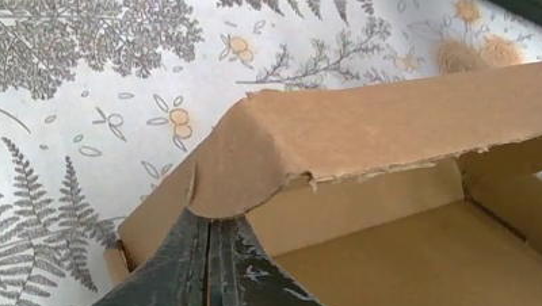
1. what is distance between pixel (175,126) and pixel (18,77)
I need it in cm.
about 7.6 cm
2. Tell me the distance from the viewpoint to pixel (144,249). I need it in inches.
about 8.2 in
